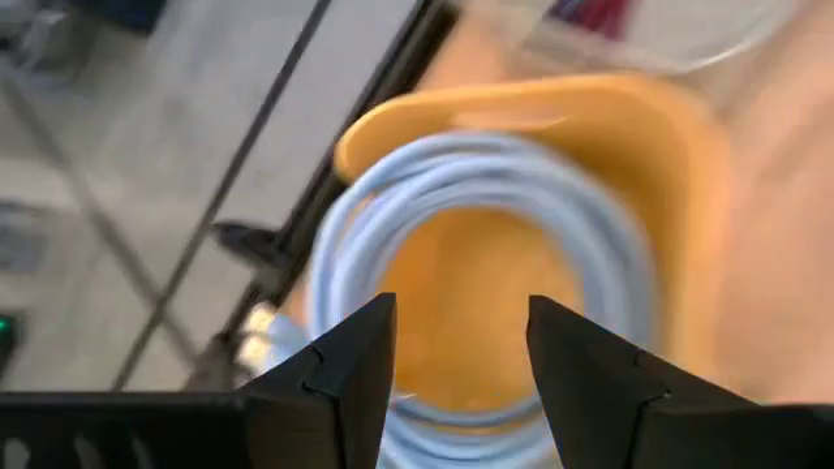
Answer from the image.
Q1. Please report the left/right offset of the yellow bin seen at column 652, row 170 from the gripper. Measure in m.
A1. 0.080 meters to the right.

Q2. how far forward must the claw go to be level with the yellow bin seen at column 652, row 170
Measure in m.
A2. 0.066 meters.

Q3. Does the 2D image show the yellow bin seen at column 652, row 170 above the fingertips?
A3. Yes.

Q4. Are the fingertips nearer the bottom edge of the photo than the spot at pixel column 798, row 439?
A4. No.

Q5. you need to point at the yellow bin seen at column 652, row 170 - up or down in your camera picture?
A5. Up.

